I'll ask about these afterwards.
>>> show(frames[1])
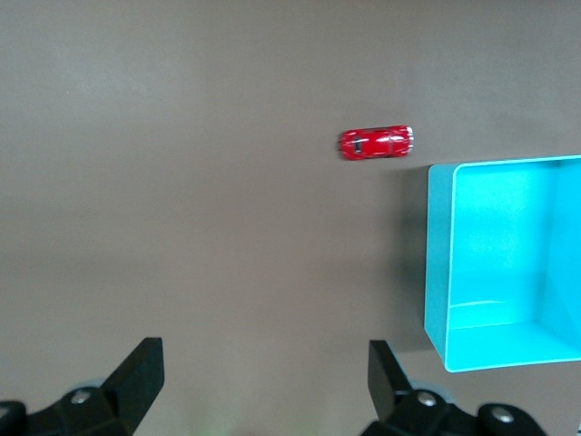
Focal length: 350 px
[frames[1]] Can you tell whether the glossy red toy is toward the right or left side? right
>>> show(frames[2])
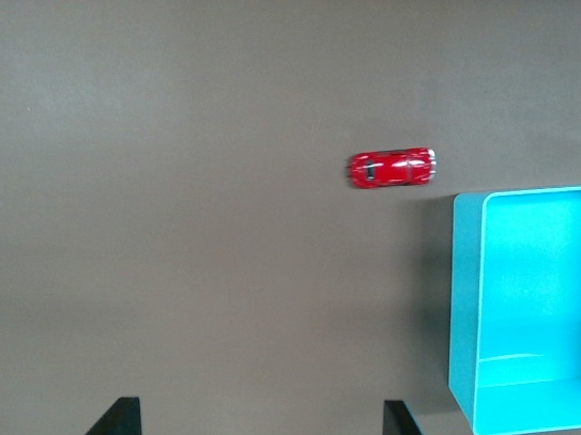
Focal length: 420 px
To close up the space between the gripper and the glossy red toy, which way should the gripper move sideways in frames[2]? right
